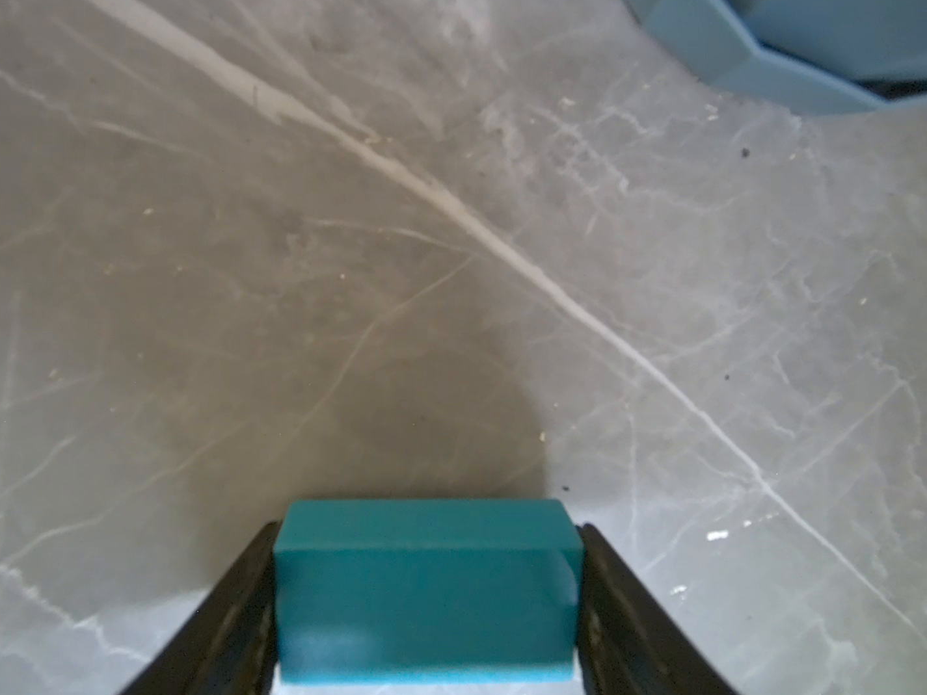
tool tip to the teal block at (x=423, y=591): 13mm
